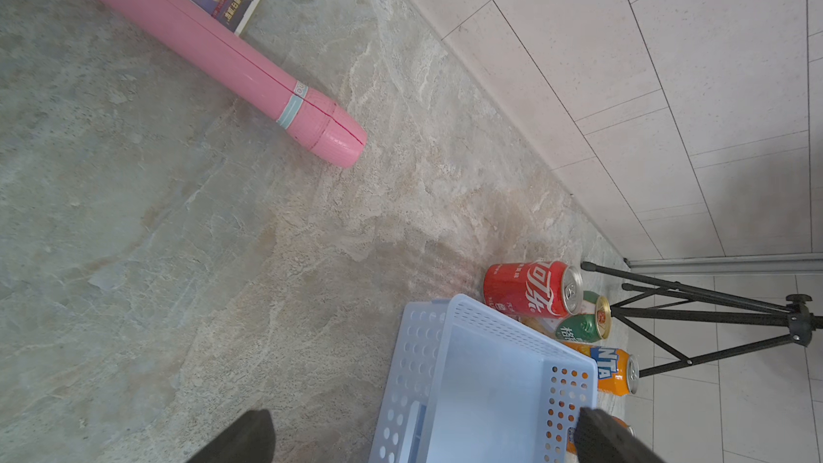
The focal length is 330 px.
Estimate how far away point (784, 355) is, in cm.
69.4
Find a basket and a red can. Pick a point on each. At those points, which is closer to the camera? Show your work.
Basket: pixel (490, 389), depth ~ 42.7 cm
Red can: pixel (539, 289), depth ~ 37.4 cm
Depths: 37.4 < 42.7
Closer to the camera: red can
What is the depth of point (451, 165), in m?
0.420
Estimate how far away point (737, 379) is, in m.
0.723
